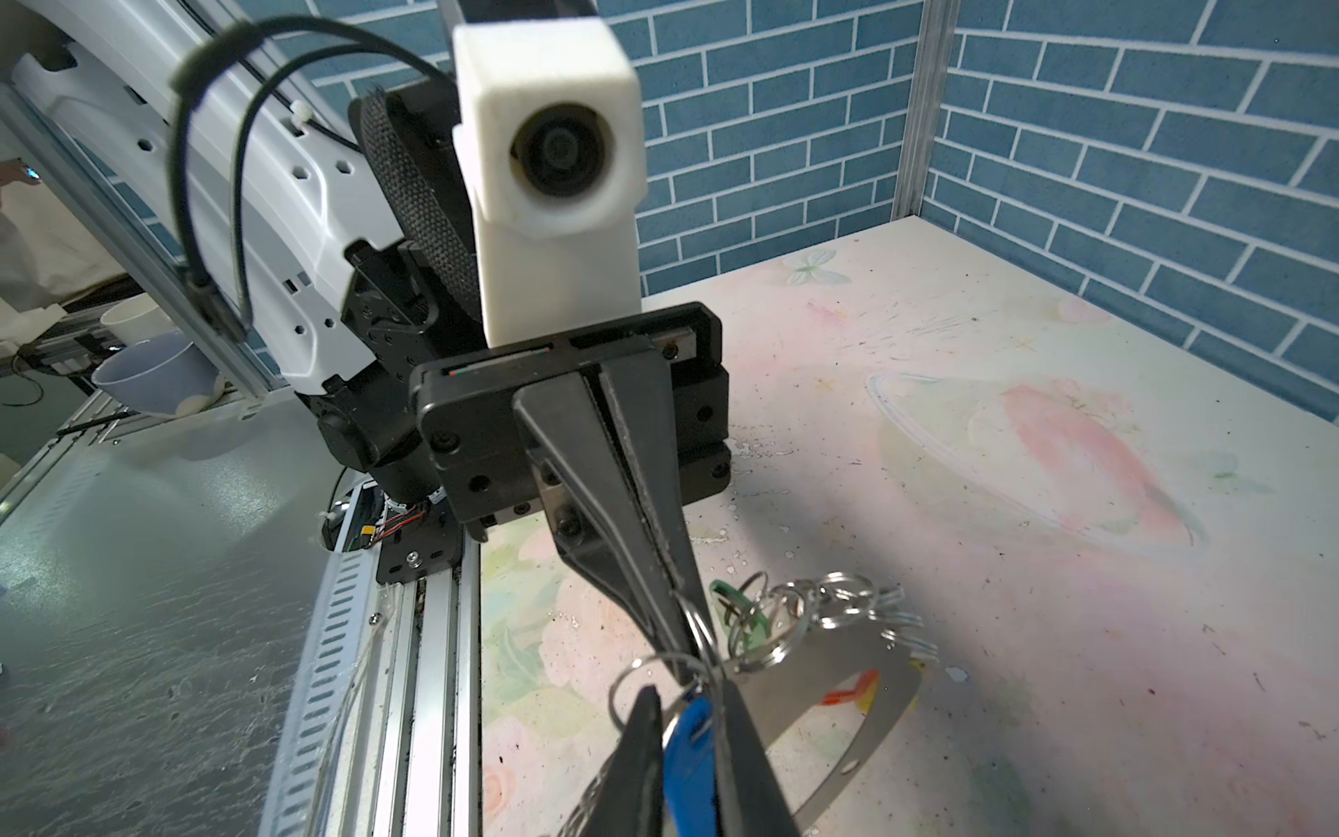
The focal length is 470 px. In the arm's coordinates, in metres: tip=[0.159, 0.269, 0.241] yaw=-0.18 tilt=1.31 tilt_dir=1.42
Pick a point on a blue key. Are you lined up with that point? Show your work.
Blue key: at (689, 731)
Where the gripper would land, going straight down: below the picture
Offset right in the picture ≈ 0.005 m
Offset up in the picture ≈ -0.009 m (measured in the arm's xy plane; from this camera angle, the point appears above the landing spot)
Picture right, in the arm's axes = (cos(yaw), sin(yaw)) = (cos(-0.18), sin(-0.18)) = (0.984, -0.179)
Picture up, in the arm's axes = (-sin(yaw), cos(yaw)) = (0.179, 0.984)
Move = offset right · picture right + offset up · picture up = 0.005 · (0.984, -0.179) + (-0.009) · (0.179, 0.984) = (0.003, -0.010) m
New position = tip + move = (0.159, 0.269) + (0.003, -0.010) = (0.162, 0.259) m
Distance to move = √(0.003² + (-0.010)²) = 0.010 m
Lined up (within 0.02 m)? 0.010 < 0.02, so yes
